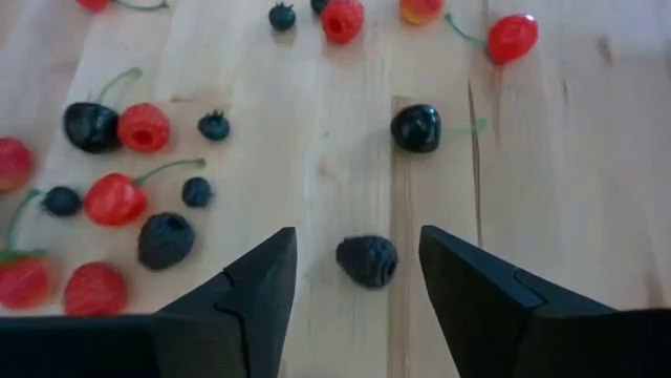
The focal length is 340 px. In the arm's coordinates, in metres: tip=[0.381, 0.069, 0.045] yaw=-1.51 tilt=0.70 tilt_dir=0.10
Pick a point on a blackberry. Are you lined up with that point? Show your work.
Blackberry: pixel (367, 260)
Where the gripper would land if lowered vertically: (361, 261)
Error right in the picture ~ 0.003 m
Error up in the picture ~ 0.000 m
Picture right, in the arm's axes = (cos(yaw), sin(yaw)) = (cos(-1.51), sin(-1.51)) = (0.061, -0.998)
Picture up, in the arm's axes = (-sin(yaw), cos(yaw)) = (0.998, 0.061)
Move = error right * picture right + error up * picture up = 0.003 * (0.061, -0.998) + 0.000 * (0.998, 0.061) = (0.000, -0.003) m
Target = tip + move = (0.381, 0.069) + (0.000, -0.003) = (0.381, 0.066) m
Distance to move = sqrt(0.000**2 + (-0.003)**2) = 0.003 m
Lined up (within 0.02 m)? 0.003 < 0.02, so yes
